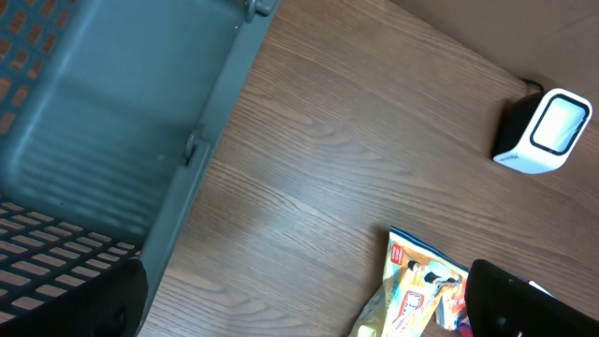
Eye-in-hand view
**Question:** From where this photo was taken, how far away is the blue-grey basket seen at (123, 140)?
**Answer:** roughly 40.1 centimetres

**Question:** Required end-effector translation to the bag seen at (416, 290)?
**Answer:** 16.3 centimetres to the right, then 26.8 centimetres down, then 23.7 centimetres forward

**Question:** How much lateral travel brings the tool tip in line with the blue-grey basket seen at (123, 140)?
**Answer:** 23.7 centimetres to the left

